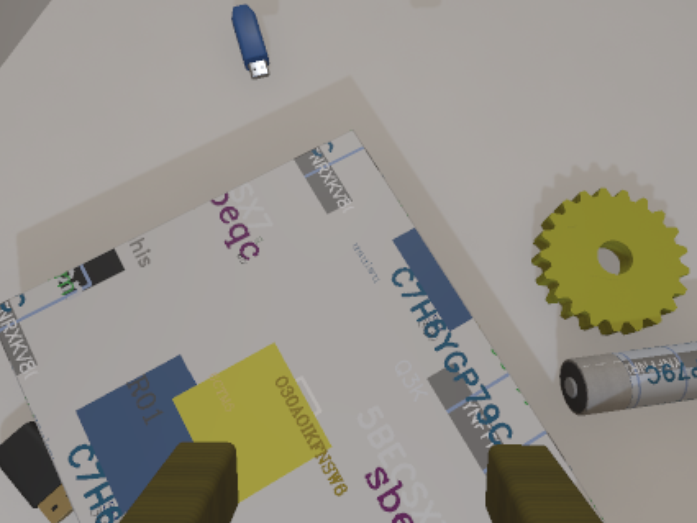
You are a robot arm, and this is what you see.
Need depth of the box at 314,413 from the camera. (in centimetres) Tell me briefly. 16.6 centimeters or so.
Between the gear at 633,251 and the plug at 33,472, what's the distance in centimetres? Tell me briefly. approx 23.8 centimeters
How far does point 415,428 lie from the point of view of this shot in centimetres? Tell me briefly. It's roughly 16.5 centimeters from the lens.
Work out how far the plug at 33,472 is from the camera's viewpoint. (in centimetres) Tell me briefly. Approximately 17.1 centimeters.
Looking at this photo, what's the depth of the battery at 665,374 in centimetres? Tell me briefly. 17.3 centimeters from the camera.
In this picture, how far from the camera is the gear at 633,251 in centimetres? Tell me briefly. 20.1 centimeters, roughly.
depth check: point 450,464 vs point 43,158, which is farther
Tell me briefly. Point 43,158, by depth.
